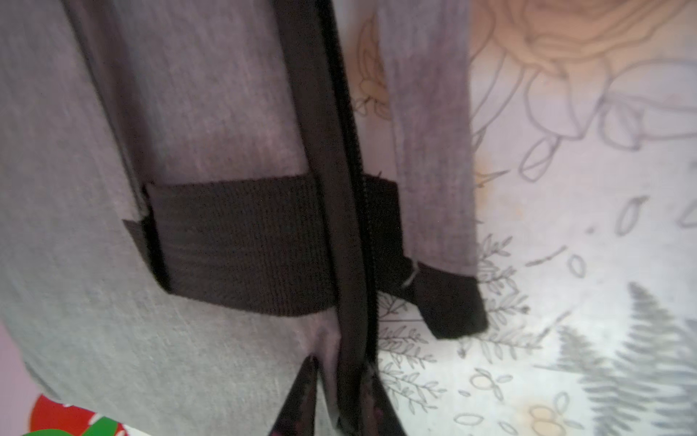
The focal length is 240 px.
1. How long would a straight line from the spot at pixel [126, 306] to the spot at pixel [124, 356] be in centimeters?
4.8 centimeters
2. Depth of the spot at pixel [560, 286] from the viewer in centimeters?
6.7 centimeters
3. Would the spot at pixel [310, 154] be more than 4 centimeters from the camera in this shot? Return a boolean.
true
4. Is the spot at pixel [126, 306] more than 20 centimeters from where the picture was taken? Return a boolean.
false
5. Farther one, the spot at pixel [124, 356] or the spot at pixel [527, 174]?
the spot at pixel [124, 356]
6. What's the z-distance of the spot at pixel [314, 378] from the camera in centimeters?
8.1 centimeters
